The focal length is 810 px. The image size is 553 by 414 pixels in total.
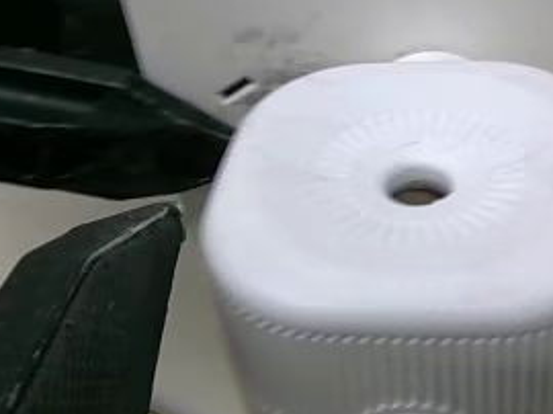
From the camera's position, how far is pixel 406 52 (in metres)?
0.142

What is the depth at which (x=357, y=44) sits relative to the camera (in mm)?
143

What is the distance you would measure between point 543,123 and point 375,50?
1.62 inches

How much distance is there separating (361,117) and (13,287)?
5.7cm

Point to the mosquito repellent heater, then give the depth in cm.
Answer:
(418, 265), 9.4 cm

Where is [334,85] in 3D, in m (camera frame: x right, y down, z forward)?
(0.009, -0.019, 0.127)

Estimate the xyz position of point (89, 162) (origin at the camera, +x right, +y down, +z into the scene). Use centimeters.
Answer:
(-3.4, -0.8, 15.6)

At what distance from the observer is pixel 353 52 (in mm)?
144

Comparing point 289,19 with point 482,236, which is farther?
point 289,19

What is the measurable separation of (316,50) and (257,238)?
0.054 meters

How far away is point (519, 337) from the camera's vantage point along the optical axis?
0.089 metres

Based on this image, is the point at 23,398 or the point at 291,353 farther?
the point at 291,353

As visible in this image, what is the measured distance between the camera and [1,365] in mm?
70

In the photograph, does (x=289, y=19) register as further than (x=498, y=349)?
Yes

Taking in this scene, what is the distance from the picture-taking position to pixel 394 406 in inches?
3.81

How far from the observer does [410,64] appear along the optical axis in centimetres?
12.8

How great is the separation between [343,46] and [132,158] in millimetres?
44

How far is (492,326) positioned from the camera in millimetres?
88
